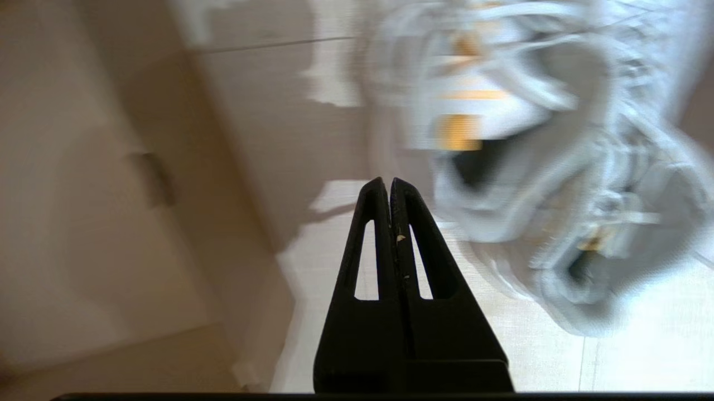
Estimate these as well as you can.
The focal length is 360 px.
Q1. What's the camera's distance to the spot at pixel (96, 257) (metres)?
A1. approximately 0.29 metres

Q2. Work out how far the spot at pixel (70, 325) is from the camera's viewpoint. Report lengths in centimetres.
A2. approximately 31 centimetres

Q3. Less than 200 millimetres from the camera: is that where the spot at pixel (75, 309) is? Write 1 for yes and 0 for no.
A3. 0

